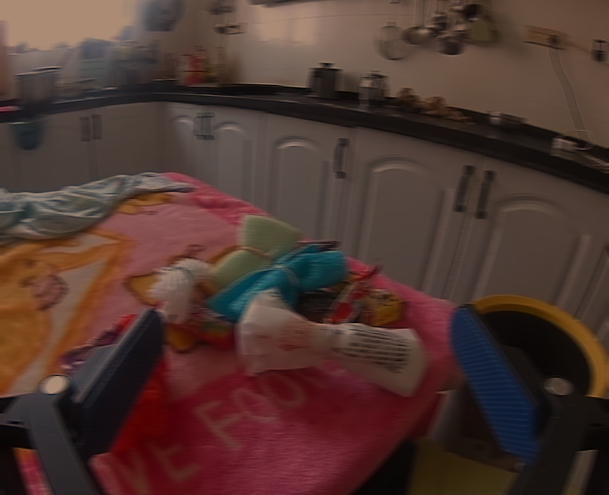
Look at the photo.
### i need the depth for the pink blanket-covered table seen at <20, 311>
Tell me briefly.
12.3 inches or so.

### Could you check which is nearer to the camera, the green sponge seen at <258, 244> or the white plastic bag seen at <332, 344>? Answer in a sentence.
The white plastic bag is nearer.

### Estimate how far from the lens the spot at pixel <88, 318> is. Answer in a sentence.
The spot at pixel <88, 318> sits about 13.2 inches away.

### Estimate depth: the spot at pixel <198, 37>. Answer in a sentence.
The camera is 83.6 inches from the spot at pixel <198, 37>.

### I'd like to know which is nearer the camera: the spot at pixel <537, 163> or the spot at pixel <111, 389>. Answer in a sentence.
It's the spot at pixel <111, 389>.

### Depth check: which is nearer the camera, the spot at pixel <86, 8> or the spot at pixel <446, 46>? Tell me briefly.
The spot at pixel <446, 46>.

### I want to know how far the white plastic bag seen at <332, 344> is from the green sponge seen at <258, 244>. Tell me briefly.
roughly 7.4 inches

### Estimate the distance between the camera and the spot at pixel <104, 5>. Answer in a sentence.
It's 60.4 inches away.

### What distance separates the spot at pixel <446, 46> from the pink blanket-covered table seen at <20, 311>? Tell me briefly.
Close to 61.8 inches.

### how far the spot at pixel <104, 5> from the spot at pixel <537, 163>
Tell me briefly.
Somewhere around 95.4 inches.

